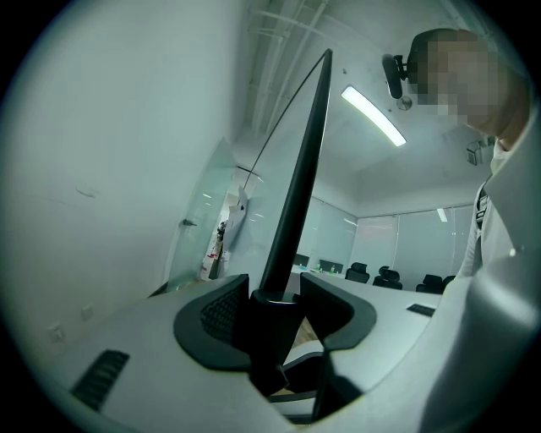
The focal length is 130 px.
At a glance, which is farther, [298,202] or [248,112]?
[248,112]

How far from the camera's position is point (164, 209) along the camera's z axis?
3.318 feet

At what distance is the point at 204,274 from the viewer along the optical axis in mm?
2166

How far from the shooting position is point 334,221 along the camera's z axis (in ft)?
9.589

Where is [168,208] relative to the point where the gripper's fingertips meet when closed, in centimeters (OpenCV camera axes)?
(-105.2, -11.2, 97.1)

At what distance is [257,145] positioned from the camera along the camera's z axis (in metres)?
2.541

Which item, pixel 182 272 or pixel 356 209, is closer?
pixel 182 272

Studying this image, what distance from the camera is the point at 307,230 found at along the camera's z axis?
273.8 centimetres

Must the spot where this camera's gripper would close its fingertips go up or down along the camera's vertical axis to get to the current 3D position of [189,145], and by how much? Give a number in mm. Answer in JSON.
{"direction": "up", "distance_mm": 739}

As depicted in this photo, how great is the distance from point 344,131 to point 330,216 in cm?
190.3

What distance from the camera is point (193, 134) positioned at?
41.20 inches

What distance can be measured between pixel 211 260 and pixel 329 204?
2.867m

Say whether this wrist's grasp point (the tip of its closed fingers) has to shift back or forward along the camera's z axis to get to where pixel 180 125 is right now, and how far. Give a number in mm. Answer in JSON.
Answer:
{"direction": "forward", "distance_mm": 689}

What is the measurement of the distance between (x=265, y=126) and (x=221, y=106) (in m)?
1.378

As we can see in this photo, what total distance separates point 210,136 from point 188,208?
0.957 meters

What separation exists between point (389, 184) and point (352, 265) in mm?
2097

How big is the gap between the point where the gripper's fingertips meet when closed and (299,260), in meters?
2.674

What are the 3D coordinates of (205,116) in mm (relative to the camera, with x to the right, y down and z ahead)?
(-708, -1047, 1073)

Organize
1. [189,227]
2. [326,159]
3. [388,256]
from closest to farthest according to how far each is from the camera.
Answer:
[189,227]
[388,256]
[326,159]

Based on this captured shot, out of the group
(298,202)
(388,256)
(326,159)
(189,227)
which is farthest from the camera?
(326,159)

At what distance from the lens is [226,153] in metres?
1.951

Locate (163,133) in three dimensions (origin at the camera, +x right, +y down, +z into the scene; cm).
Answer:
(-79.1, -59.2, 66.7)

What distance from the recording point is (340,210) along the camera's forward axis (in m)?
2.995

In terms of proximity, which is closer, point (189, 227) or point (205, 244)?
point (189, 227)

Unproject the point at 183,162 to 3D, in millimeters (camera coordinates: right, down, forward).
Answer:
(-887, -518, 1083)

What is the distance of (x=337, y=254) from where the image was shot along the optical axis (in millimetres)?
2836

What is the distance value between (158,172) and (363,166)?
12.735ft
